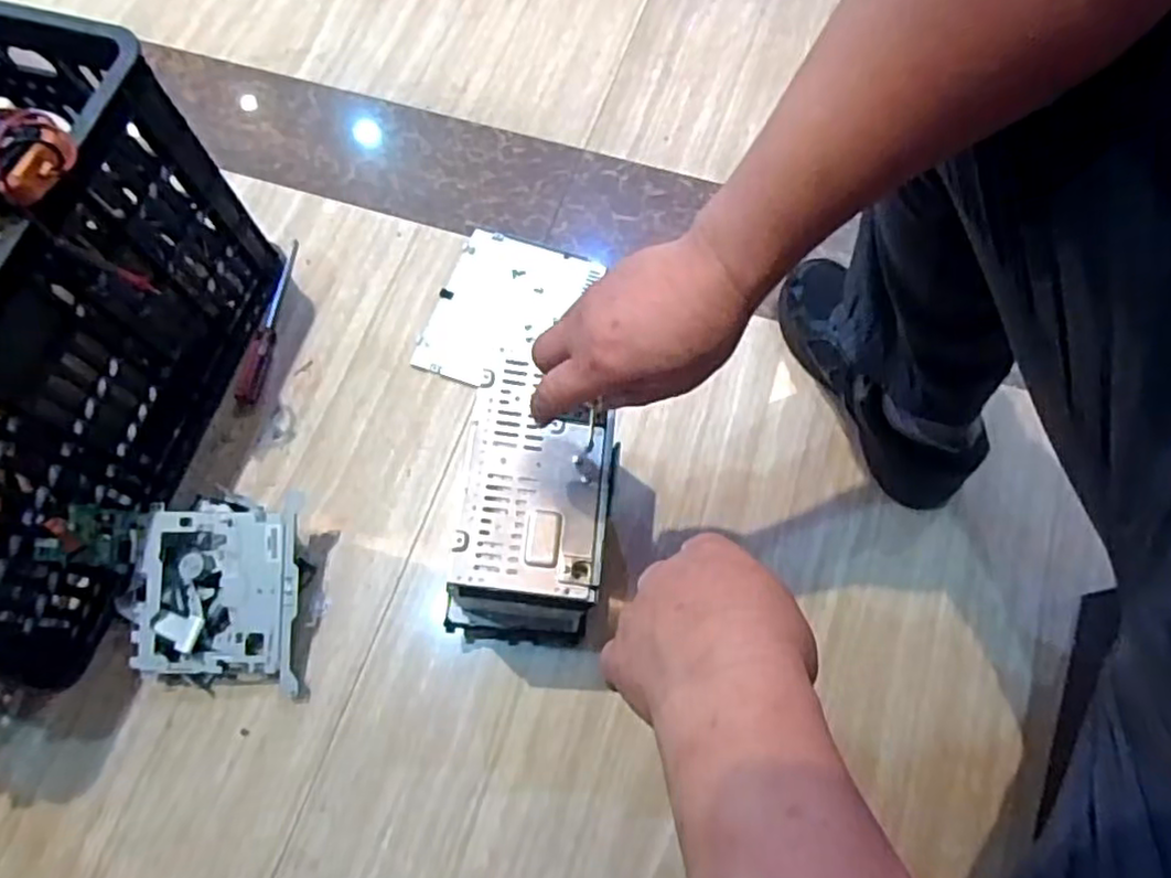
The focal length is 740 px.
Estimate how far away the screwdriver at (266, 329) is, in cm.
77.8
